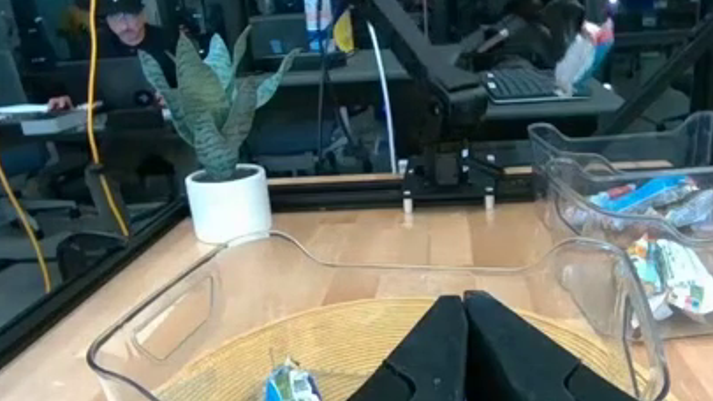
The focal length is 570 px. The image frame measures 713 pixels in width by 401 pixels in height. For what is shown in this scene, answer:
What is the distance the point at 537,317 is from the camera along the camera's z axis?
465 millimetres

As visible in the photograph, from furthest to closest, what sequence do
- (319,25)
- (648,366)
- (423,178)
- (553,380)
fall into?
(319,25) > (423,178) > (648,366) > (553,380)

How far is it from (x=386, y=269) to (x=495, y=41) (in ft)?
0.93

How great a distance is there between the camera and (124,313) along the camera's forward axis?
1.805ft

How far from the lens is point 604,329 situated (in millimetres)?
440

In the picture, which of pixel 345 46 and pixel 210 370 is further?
pixel 345 46

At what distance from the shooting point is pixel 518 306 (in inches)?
19.20

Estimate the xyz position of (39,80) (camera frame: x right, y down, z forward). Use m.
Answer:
(-1.809, -0.690, 3.466)

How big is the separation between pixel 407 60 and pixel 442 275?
32.7 cm

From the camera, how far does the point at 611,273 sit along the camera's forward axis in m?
0.46

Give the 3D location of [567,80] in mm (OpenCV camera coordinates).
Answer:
(227, -129, 596)

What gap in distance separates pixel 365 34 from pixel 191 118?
2.814ft

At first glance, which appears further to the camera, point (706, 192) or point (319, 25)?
point (319, 25)

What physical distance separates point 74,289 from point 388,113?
2.075 feet

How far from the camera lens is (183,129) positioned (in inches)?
26.94

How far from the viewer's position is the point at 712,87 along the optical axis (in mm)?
694

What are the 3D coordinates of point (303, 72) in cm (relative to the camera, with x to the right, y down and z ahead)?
(-10.1, -25.4, 116.1)

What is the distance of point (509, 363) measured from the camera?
0.241ft

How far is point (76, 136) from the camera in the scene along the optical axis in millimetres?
2087

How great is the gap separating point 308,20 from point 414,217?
35.94 inches

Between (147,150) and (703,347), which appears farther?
(147,150)

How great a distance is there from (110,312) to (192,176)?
21.3 centimetres

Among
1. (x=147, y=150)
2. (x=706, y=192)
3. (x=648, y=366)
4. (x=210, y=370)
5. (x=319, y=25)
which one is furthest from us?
(x=147, y=150)
